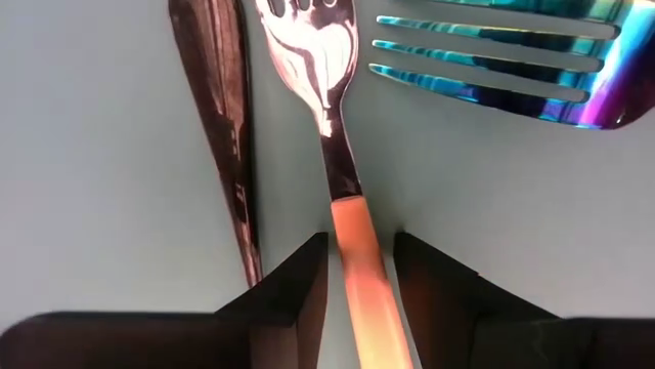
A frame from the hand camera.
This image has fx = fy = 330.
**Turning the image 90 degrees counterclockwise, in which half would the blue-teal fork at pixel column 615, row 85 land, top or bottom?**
top

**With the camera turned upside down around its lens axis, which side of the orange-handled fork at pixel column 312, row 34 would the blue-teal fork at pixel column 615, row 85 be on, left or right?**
left

